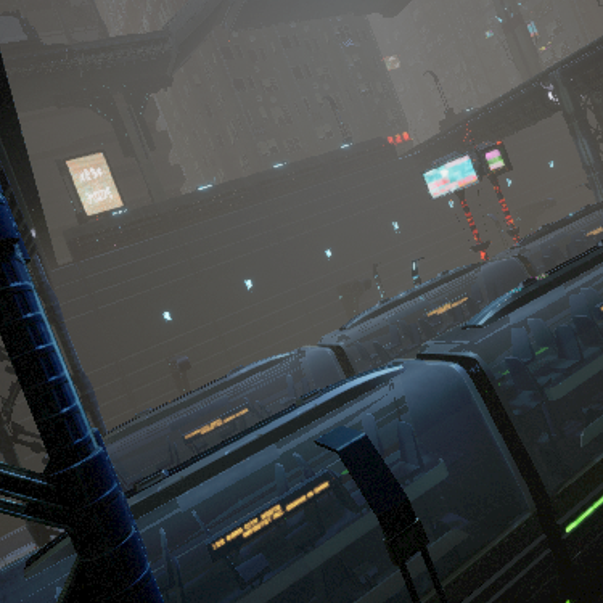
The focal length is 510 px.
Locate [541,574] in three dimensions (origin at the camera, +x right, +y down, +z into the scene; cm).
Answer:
(392, 444, 874)

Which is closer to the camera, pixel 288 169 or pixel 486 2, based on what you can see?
pixel 288 169

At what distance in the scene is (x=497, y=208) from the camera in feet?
136

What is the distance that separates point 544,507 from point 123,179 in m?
38.7

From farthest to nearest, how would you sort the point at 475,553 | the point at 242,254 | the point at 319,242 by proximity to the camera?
1. the point at 319,242
2. the point at 242,254
3. the point at 475,553

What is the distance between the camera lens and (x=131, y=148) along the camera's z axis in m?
33.9

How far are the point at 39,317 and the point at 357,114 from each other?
162 ft

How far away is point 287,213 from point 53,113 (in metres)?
21.6

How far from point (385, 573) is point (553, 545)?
3037 millimetres

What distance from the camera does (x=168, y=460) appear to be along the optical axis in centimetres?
1495

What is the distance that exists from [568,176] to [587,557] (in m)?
43.4

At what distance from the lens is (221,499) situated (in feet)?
44.8

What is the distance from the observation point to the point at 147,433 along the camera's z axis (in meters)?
29.9

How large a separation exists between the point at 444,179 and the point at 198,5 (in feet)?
72.7

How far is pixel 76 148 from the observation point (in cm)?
4050

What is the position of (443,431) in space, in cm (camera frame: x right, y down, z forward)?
(272, 247, 1010)

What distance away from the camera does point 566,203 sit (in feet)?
147

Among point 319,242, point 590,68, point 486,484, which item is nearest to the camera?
point 486,484

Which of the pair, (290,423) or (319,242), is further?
(319,242)

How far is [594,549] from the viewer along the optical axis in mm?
9303

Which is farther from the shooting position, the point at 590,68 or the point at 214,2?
the point at 214,2

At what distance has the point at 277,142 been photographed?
45049 mm

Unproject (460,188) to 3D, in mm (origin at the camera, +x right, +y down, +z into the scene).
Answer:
(7594, -5443, 24259)
